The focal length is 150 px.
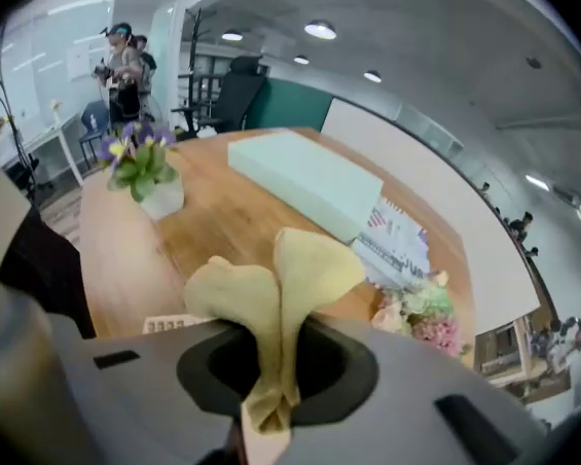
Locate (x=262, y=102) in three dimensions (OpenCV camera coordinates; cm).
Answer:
(-18.0, -87.9, 85.3)

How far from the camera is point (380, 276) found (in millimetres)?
250

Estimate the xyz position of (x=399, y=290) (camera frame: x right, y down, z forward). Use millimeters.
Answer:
(190, 101, 233)

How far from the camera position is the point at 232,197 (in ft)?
0.999

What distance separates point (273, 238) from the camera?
0.265 m

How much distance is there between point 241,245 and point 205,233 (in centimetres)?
6.5

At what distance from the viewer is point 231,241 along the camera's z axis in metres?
0.239

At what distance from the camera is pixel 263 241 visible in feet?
0.838

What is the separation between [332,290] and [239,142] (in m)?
0.419

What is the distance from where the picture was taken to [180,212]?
0.246 meters

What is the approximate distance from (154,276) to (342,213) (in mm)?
314

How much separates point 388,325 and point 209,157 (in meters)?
0.547

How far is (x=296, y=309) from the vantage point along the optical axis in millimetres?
93

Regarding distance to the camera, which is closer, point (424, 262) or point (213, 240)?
point (213, 240)

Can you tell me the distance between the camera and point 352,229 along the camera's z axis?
275 mm

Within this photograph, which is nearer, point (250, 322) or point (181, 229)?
point (250, 322)

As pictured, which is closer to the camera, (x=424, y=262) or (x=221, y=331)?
(x=221, y=331)

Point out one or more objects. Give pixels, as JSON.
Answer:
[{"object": "cloth", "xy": [283, 276]}]
